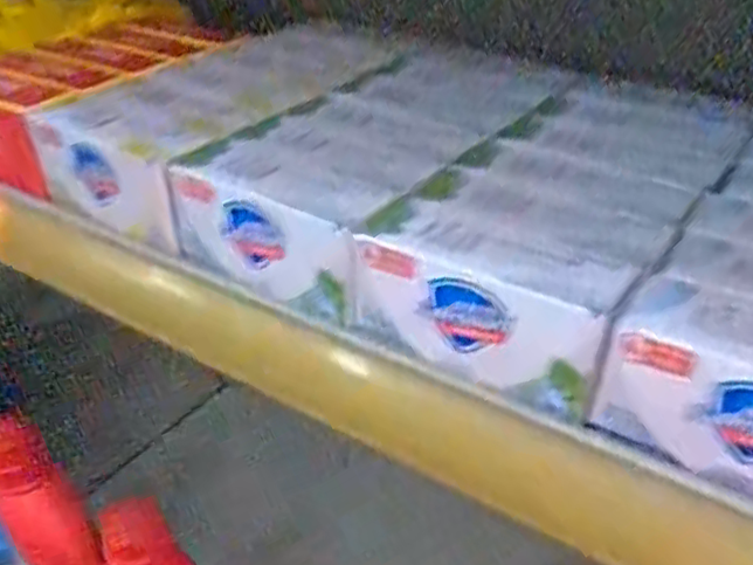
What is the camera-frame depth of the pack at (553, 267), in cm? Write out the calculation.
Opposite edges: (624, 85), (437, 366)
True size across the view ≈ 14.7 cm
Size in pixels = sqrt((624 - 437)^2 + (366 - 85)^2) = 338 px
Focal length ≈ 740 px
Distance = focal length * true size / size in pixels = 740 * 14.7 / 338 = 32.2 cm
